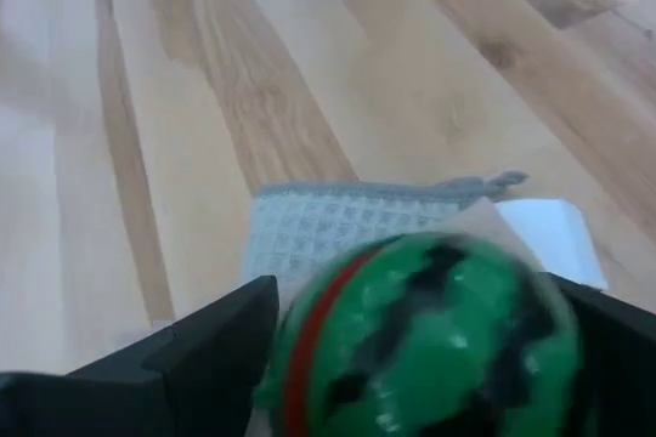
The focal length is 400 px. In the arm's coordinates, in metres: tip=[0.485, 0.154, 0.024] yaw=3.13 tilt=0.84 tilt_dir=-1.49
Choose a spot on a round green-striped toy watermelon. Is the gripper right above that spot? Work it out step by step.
Round green-striped toy watermelon: pixel (428, 345)
Where the gripper would land: (406, 288)
Gap right in the picture ~ 0.003 m
Gap up in the picture ~ -0.021 m
Picture right, in the arm's axes = (cos(yaw), sin(yaw)) = (cos(3.13), sin(3.13)) = (-1.000, 0.012)
Picture up, in the arm's axes = (-sin(yaw), cos(yaw)) = (-0.012, -1.000)
Move = gap right * picture right + gap up * picture up = 0.003 * (-1.000, 0.012) + (-0.021) * (-0.012, -1.000) = (-0.003, 0.021) m
New position = tip + move = (0.485, 0.154) + (-0.003, 0.021) = (0.482, 0.175) m
Length of the move = sqrt((-0.003)**2 + 0.021**2) = 0.021 m
Lined up (within 0.02 m)? 0.021 >= 0.02, so no
